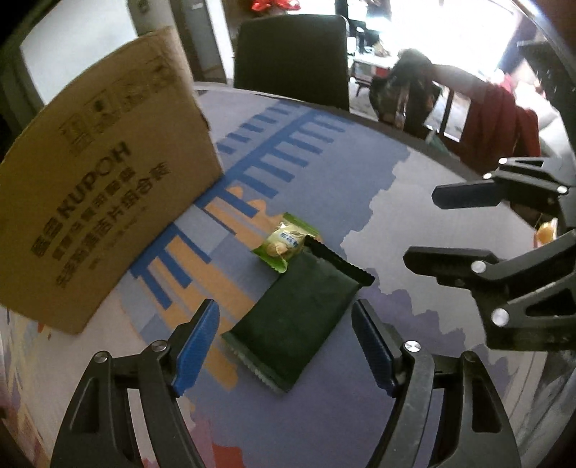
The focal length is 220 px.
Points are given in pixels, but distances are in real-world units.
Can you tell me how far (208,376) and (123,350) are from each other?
3.25 inches

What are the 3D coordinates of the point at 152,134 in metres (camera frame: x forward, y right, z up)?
(0.115, -0.089, 0.074)

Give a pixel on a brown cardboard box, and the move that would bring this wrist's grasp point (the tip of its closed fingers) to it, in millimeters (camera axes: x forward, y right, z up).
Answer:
(97,202), offset (-23, -126, 64)

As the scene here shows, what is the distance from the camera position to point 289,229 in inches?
6.03

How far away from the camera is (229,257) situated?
0.527 ft

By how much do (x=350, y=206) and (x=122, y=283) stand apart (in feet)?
0.689

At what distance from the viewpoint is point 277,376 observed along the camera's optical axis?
0.112 metres

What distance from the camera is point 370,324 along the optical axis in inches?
3.44

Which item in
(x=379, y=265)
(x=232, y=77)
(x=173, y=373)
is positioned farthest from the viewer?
(x=232, y=77)

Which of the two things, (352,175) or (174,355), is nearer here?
(174,355)

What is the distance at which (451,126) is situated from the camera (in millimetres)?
1395

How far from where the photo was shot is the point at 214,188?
0.644 feet

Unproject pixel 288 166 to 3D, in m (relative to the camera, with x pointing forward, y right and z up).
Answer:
(0.200, 0.003, 0.073)

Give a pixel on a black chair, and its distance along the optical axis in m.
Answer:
(292, 58), 0.466 m

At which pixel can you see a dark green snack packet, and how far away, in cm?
[299,317], 12.4 cm

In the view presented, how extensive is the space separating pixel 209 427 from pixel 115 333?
0.361 ft

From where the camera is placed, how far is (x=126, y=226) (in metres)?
0.140

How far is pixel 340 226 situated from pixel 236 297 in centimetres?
9.2

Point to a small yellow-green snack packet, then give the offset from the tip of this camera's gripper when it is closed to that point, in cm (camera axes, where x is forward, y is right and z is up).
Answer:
(284, 247), offset (1.2, 0.0, 3.3)

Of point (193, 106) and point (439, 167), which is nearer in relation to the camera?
point (193, 106)

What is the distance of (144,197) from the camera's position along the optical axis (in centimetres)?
14.1
